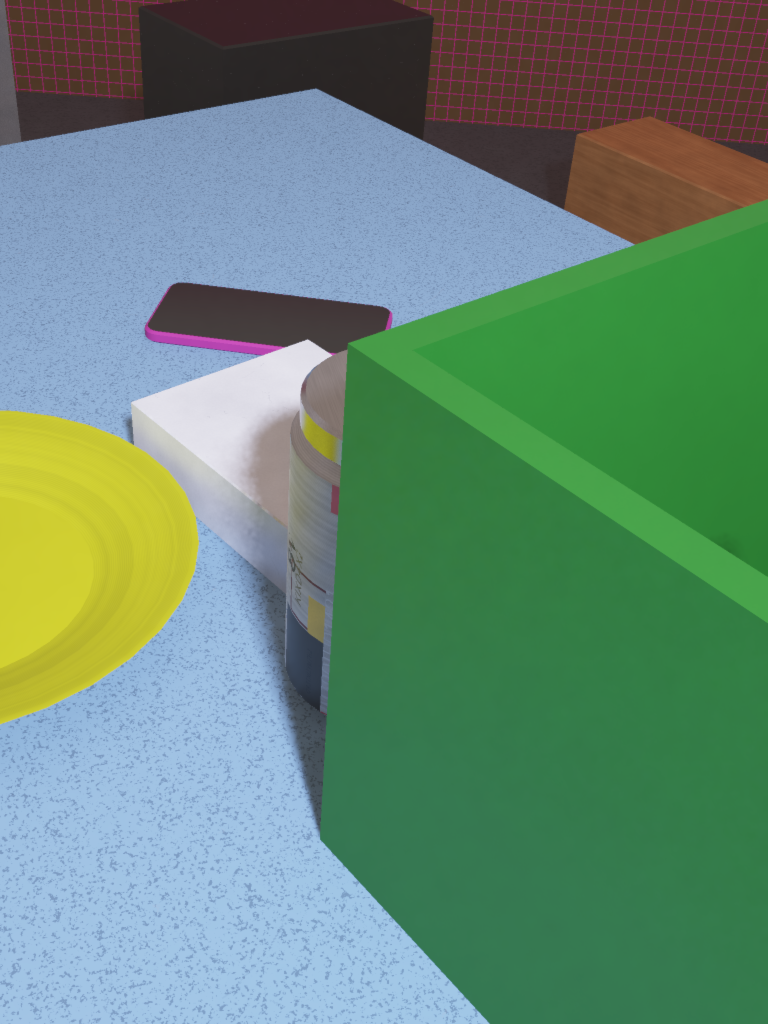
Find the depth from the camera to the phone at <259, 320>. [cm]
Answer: 77.5 centimetres
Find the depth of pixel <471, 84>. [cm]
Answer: 369.1 centimetres
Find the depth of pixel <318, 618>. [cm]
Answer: 47.5 centimetres
